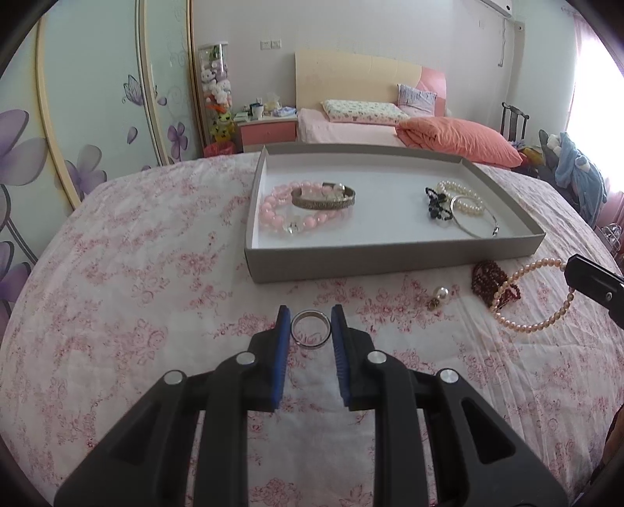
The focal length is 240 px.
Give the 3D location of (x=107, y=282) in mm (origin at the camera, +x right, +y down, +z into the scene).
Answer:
(-199, 27, 170)

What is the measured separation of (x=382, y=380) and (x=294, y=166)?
292 millimetres

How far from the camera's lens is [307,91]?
5.594 feet

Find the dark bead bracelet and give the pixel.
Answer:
(491, 280)

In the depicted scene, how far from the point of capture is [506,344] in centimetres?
13.1

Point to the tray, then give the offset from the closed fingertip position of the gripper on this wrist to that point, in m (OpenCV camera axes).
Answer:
(389, 259), offset (0.058, -0.031, 0.040)

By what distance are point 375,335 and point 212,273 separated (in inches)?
5.26

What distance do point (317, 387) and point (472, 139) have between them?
54.22 inches

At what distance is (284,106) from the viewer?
1837mm

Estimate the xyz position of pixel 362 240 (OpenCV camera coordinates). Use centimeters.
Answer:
(4.6, -1.3, 21.2)

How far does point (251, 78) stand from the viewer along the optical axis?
1613 millimetres

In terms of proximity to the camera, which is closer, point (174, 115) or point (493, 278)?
point (493, 278)

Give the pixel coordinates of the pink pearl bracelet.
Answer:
(530, 294)

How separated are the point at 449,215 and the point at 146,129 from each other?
1.480 meters

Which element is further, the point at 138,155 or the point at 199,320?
the point at 138,155

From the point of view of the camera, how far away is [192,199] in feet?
0.877

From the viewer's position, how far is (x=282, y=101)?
180.3 cm

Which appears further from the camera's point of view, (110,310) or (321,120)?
(321,120)

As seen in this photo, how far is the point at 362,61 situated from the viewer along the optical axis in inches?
60.70

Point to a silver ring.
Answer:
(311, 329)

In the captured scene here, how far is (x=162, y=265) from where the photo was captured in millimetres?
189
